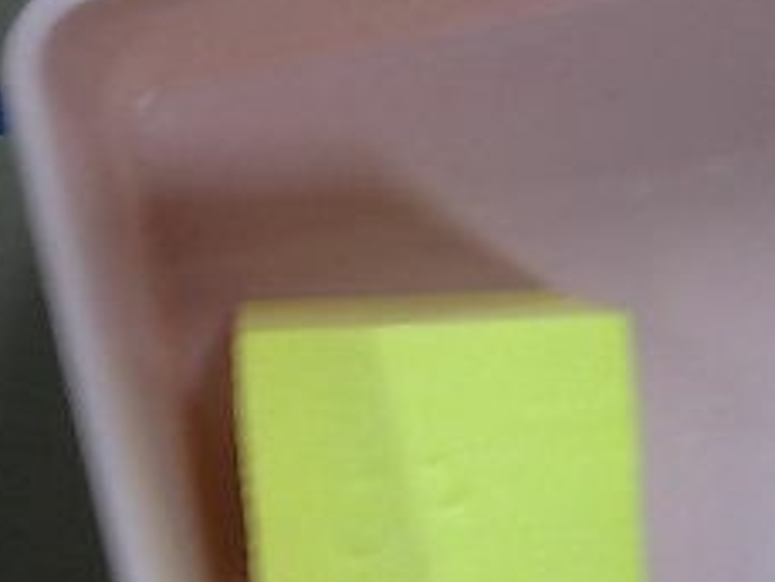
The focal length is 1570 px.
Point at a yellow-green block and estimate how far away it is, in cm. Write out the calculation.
Pixel: (441, 448)
Endpoints: (247, 511), (638, 489)
Apparent span = √((638 − 247)² + (511 − 489)²) = 392 px
Actual span ≈ 6.3 cm
Distance = focal length × actual span ÷ apparent span = 1570 × 6.3 ÷ 392 = 25.2 cm
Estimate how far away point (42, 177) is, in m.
0.213
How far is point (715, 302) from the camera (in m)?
0.316
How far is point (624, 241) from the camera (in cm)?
31.5
